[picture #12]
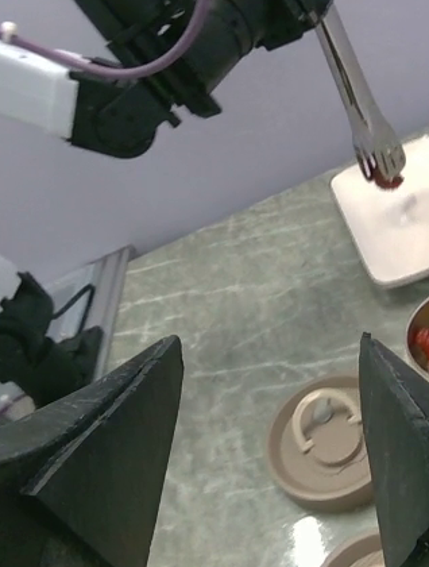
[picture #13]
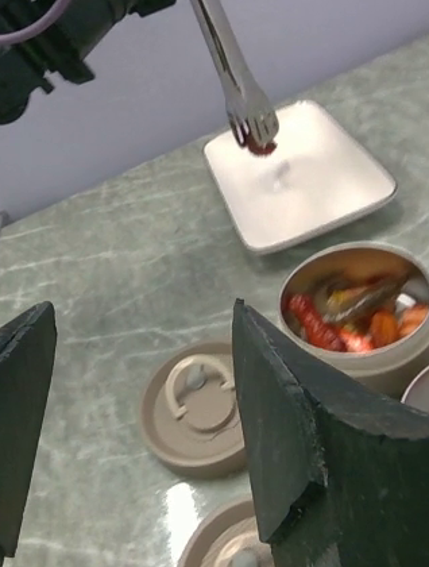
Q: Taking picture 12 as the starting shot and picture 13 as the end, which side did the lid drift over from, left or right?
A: right
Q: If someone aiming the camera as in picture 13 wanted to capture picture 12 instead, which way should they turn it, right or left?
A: left
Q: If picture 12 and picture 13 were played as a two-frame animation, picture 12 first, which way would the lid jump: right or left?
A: left
